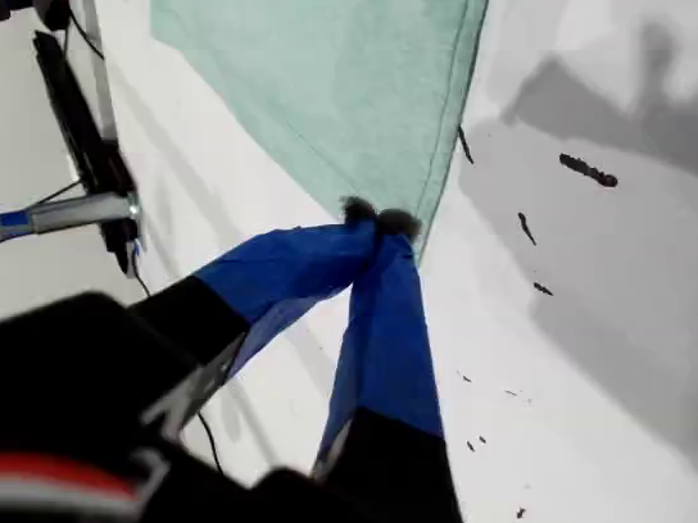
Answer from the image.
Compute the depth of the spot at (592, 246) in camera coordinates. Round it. about 13 centimetres
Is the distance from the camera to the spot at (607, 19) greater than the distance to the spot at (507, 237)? no
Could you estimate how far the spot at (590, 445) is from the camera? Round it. about 14 centimetres
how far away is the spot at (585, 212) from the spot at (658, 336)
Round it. about 3 centimetres
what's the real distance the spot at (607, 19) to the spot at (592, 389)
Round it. about 8 centimetres
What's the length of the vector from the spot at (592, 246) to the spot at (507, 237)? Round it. about 2 centimetres
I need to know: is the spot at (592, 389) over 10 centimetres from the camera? yes
